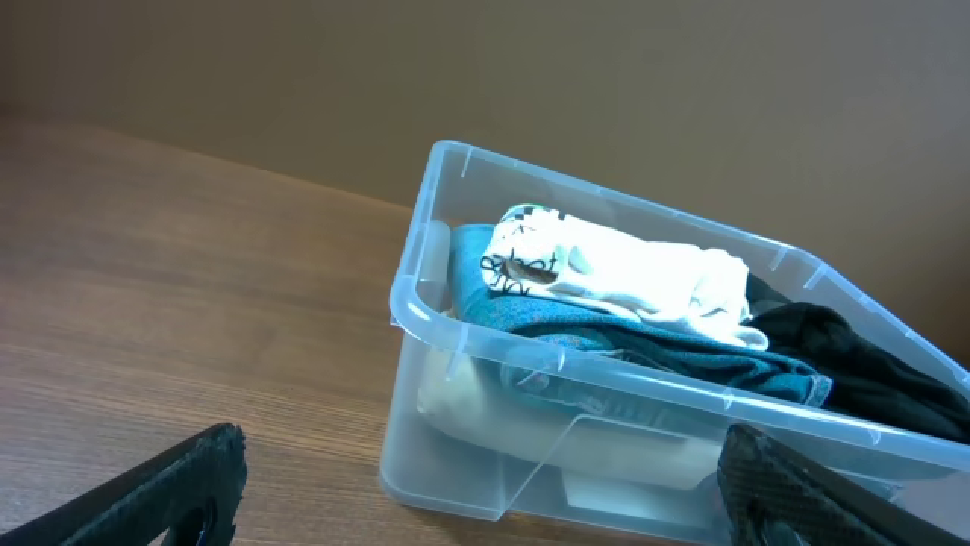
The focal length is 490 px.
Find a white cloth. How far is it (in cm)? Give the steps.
Pixel: (669, 285)
Opposite edges: (490, 242), (745, 300)
Size in the image = √((745 − 490)² + (300 − 242)²) = 262 px
Actual size ≈ 14.5 cm
Depth = focal length × actual size / size in the image = 490 × 14.5 / 262 = 27.1 cm
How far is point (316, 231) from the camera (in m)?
0.49
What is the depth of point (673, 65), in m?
0.53
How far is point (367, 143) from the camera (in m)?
0.56
